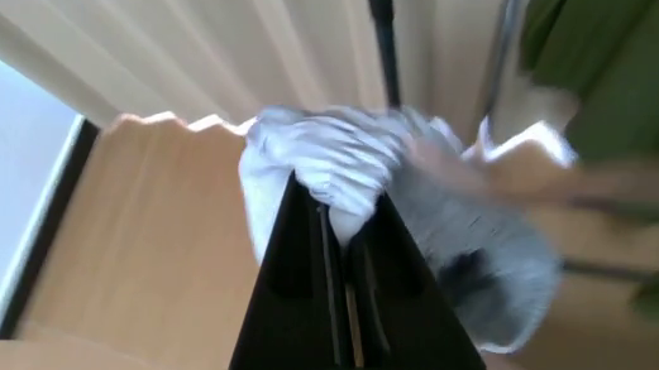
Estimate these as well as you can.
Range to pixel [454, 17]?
Maybe 70.4 cm.
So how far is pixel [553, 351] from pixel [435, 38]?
Roughly 74.0 cm.
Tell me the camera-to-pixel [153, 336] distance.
Somewhere near 116.9 cm.
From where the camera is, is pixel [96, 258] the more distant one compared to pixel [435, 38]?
yes
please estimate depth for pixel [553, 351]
I'd say 95.7 cm.
